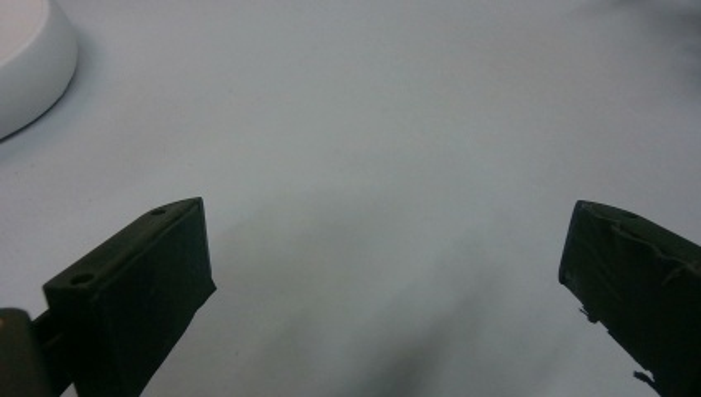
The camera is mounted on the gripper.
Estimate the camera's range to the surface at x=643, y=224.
7.3 cm
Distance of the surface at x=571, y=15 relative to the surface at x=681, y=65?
8.1 cm
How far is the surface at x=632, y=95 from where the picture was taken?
22.4 cm
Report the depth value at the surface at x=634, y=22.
27.6 cm
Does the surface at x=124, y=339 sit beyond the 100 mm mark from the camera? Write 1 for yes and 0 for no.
0
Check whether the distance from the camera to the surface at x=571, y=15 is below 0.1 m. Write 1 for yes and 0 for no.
0
